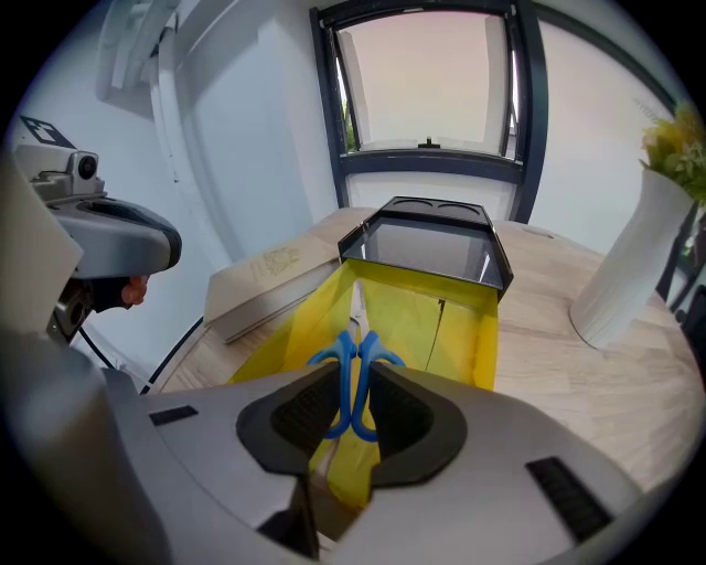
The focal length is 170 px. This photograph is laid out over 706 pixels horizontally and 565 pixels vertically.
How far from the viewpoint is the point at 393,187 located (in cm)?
77.7

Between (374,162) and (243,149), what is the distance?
0.639 metres

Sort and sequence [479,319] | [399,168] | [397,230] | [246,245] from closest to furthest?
[479,319], [397,230], [399,168], [246,245]

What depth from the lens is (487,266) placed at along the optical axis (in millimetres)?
168

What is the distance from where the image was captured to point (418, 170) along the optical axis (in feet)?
2.154

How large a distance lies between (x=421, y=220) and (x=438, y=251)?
0.322 ft

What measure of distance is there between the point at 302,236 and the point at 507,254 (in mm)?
440

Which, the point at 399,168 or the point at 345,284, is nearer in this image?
the point at 345,284

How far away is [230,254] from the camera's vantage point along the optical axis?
3.233ft

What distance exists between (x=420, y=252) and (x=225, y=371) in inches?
11.94

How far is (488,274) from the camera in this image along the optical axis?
15.9cm

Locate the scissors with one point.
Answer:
(355, 339)

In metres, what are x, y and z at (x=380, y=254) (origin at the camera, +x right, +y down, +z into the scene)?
(0.034, -0.036, 0.217)

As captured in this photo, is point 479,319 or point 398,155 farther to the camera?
point 398,155

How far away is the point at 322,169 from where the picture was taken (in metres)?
0.693

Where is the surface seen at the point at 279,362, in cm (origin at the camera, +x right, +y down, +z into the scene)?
(-8.2, 8.9, 16.4)

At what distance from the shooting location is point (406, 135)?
0.708m

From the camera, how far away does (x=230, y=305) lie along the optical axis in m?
0.192
